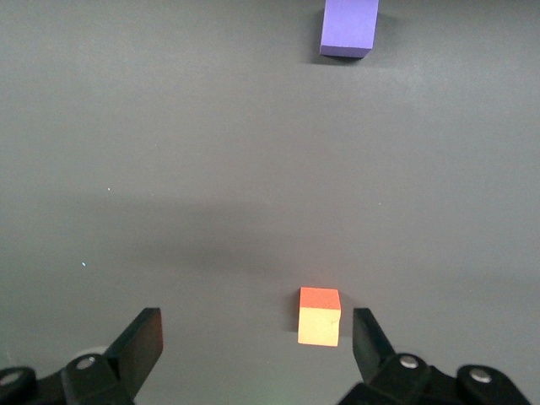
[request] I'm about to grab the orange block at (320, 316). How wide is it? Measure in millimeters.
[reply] 59mm
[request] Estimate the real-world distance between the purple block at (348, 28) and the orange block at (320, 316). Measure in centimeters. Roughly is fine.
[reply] 38cm
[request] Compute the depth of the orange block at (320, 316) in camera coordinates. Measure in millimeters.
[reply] 468mm
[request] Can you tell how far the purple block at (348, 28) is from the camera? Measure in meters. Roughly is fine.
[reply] 0.38m
